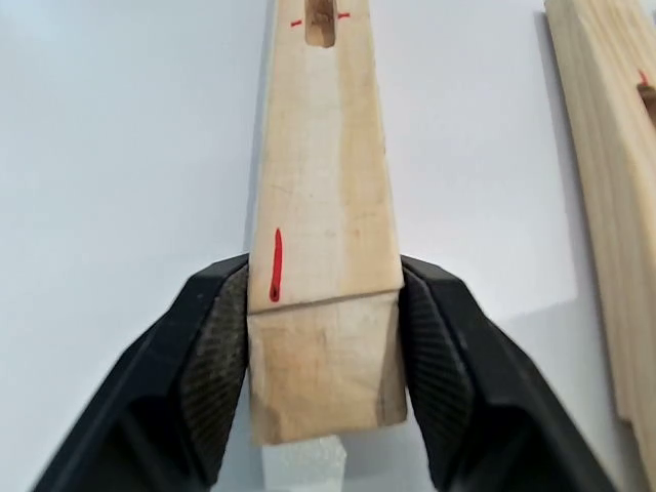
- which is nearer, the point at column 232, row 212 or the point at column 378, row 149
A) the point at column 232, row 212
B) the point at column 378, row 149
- B
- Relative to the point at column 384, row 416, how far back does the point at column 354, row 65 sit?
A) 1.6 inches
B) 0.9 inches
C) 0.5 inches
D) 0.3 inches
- A
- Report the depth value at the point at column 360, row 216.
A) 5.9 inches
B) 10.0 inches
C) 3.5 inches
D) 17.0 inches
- C
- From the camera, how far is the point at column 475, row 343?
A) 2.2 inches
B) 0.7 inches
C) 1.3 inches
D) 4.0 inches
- A
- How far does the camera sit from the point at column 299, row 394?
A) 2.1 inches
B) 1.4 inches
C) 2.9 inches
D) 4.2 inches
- C
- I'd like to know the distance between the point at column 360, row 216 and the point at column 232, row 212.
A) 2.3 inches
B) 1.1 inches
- A
